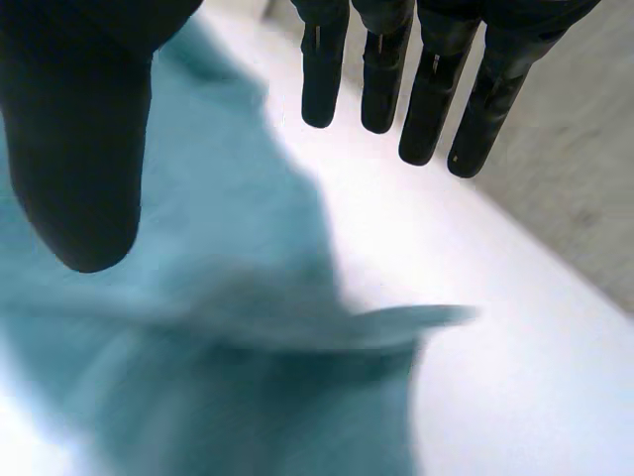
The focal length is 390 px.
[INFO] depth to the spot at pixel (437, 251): 45.1 centimetres
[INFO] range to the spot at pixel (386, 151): 59.0 centimetres
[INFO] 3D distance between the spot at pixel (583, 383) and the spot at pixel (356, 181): 31.6 centimetres
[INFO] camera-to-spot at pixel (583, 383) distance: 38.1 centimetres
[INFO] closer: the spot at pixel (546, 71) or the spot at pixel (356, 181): the spot at pixel (356, 181)
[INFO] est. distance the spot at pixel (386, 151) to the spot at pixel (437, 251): 20.3 centimetres
